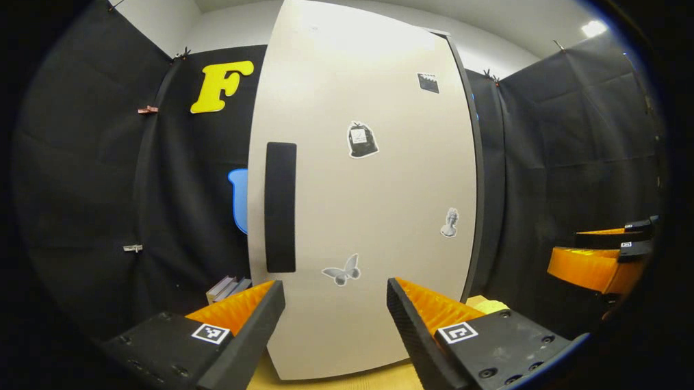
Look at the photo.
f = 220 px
Q: Need depth of point [167, 177] from the camera. Give it in centimetres.
A: 74.3 centimeters
Q: From where this photo was taken, how far away is point [447, 29]? Give it in centimetres.
A: 93.9 centimeters
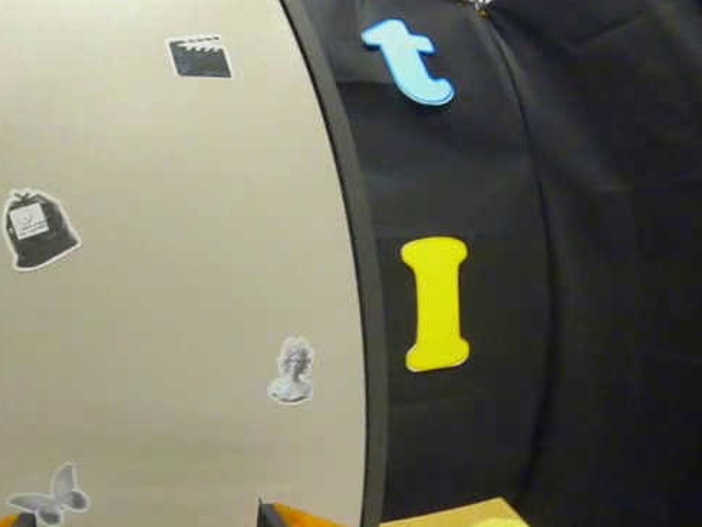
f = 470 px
Q: Need depth of the tall pale-grey cabinet door at pixel [102, 326] from the camera. Give it in centimetres.
A: 22.2 centimeters
Q: From where this photo was taken, how far away is point [386, 53]? Give it in centimetres.
A: 69.9 centimeters
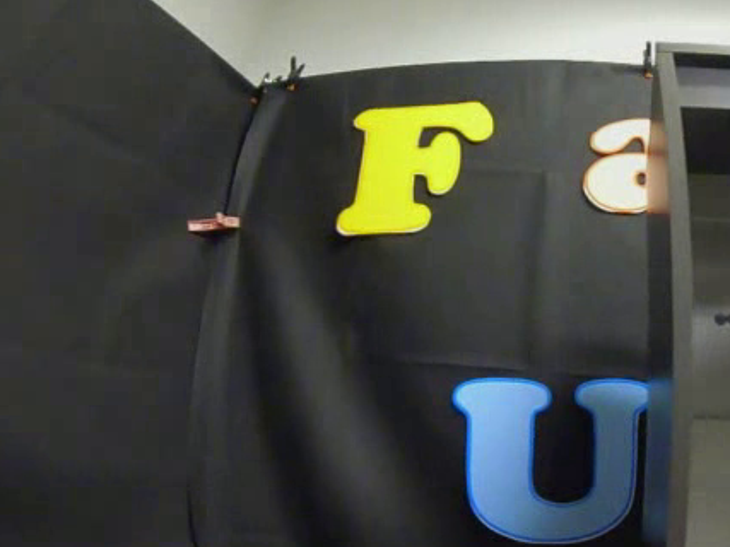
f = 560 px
Q: Need depth of point [296, 64] from the camera. Give it in centimetres.
A: 131.0 centimeters
Q: From where this photo was taken, how far away is point [310, 390]? Give it in centimetres.
A: 97.4 centimeters
